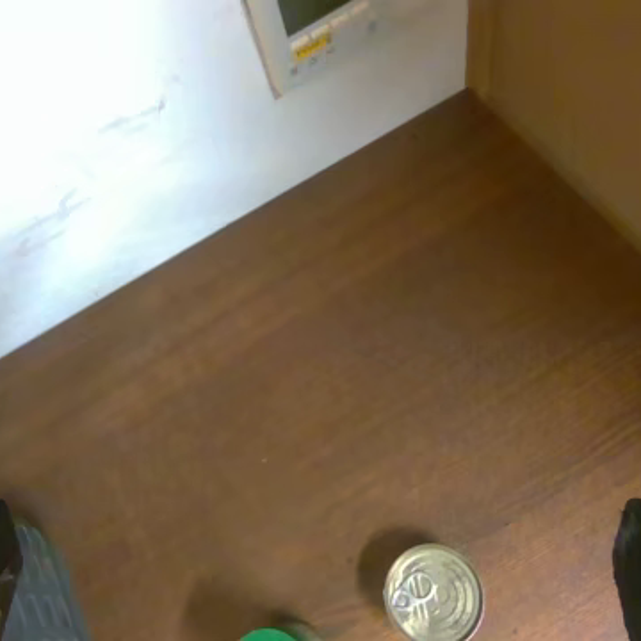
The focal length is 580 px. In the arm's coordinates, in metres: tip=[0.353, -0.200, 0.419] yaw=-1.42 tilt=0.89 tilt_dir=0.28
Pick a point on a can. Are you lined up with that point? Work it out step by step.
Can: at (435, 593)
Going straight down, the gripper lands at: (405, 584)
Offset right in the image ~ 0.023 m
Offset up in the image ~ -0.008 m
Image right, in the arm's axes = (cos(yaw), sin(yaw)) = (cos(-1.42), sin(-1.42)) = (0.150, -0.989)
Image up, in the arm's axes = (-sin(yaw), cos(yaw)) = (0.989, 0.150)
Move = offset right * image right + offset up * image up = 0.023 * (0.150, -0.989) + (-0.008) * (0.989, 0.150) = (-0.004, -0.024) m
New position = tip + move = (0.353, -0.200) + (-0.004, -0.024) = (0.349, -0.224) m
Distance to move = sqrt((-0.004)**2 + (-0.024)**2) = 0.024 m
Lined up (within 0.02 m)? 0.024 >= 0.02, so no
